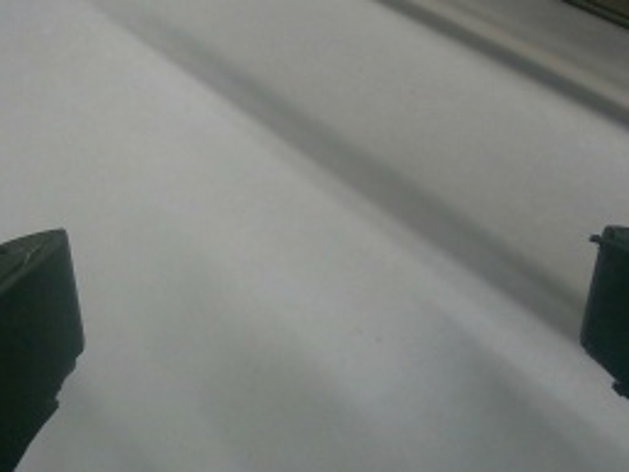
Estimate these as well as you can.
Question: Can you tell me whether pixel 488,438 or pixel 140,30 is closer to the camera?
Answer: pixel 488,438

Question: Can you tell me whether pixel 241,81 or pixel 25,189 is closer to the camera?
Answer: pixel 25,189

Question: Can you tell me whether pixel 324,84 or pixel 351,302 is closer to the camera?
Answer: pixel 351,302

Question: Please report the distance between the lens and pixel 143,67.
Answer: 17.4 cm

